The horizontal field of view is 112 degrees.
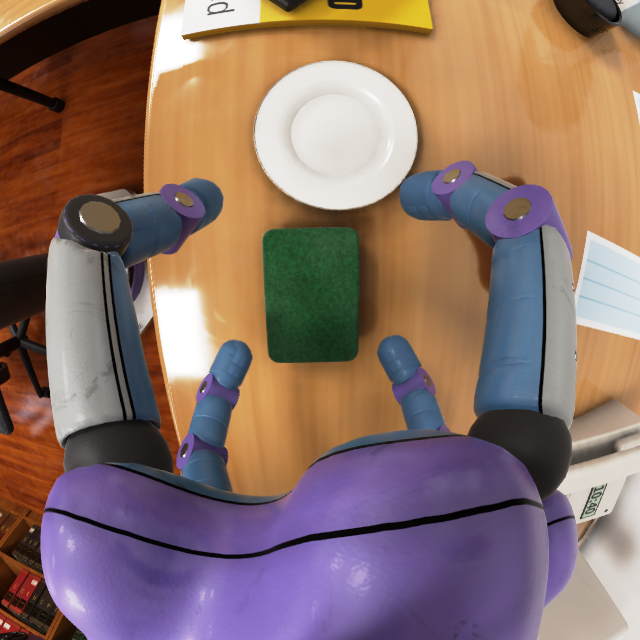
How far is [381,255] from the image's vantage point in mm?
247

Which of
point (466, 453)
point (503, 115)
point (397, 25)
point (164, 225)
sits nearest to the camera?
point (466, 453)

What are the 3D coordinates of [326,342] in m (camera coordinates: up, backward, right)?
(-0.016, -0.231, 0.005)

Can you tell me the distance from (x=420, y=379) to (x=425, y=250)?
0.114 m

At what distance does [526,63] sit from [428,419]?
1.069 ft

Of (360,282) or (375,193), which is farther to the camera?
(360,282)

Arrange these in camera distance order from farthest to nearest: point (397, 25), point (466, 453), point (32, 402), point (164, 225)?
point (32, 402), point (397, 25), point (164, 225), point (466, 453)

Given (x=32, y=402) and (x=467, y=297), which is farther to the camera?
(x=32, y=402)

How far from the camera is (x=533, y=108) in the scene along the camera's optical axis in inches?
8.31

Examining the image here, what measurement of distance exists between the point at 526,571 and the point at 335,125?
257mm

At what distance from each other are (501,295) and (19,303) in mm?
817

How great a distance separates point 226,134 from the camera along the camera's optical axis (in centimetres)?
21.8

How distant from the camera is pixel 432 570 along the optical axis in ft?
0.072

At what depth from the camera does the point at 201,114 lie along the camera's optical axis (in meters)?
0.213

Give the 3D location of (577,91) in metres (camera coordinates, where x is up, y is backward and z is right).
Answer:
(0.232, -0.202, 0.262)

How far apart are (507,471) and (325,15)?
0.301 m

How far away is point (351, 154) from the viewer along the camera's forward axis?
0.221 meters

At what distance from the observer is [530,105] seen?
0.211m

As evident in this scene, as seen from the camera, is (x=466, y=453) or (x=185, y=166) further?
(x=185, y=166)

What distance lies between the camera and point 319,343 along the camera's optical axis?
0.757 ft

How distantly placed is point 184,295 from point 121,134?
104.6 cm

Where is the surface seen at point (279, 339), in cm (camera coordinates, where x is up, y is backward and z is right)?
(-1.4, -22.9, -2.8)

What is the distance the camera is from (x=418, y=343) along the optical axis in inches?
10.51
